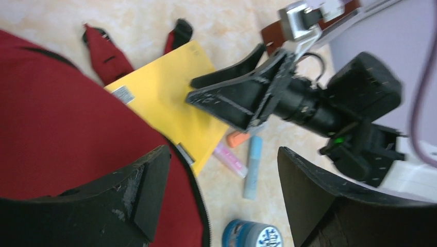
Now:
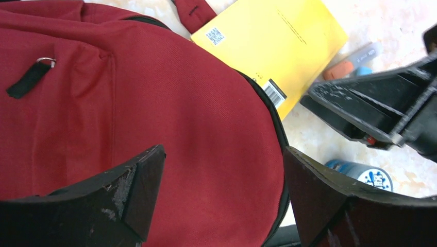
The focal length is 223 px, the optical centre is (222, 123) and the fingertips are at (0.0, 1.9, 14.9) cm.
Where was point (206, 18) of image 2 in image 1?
[123, 71]
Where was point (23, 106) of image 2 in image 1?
out of view
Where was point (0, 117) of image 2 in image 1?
out of view
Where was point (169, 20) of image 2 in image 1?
[80, 62]
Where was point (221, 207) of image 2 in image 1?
out of view
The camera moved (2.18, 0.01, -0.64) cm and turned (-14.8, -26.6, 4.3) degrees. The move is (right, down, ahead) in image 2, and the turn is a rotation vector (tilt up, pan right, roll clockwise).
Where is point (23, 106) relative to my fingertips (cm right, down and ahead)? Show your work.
Same point in image 1: out of view, so can't triangulate
Estimated depth: about 22.0 cm
Right of the camera: about -19.8 cm
Down from the camera: about -1.7 cm
From the fingertips = (right, down, depth) - fingertips = (-19.8, -1.7, 22.0) - (0.0, 1.9, 14.9) = (-19.8, -3.6, 7.1) cm
Is that point where the fingertips would close? no
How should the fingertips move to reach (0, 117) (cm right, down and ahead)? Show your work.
Same point in image 1: out of view, so can't triangulate
Estimated depth: about 21.3 cm
Right of the camera: about -21.4 cm
Down from the camera: about -0.6 cm
From the fingertips = (right, down, depth) - fingertips = (-21.4, -0.6, 21.3) - (0.0, 1.9, 14.9) = (-21.4, -2.5, 6.4) cm
Is that point where the fingertips would close? no
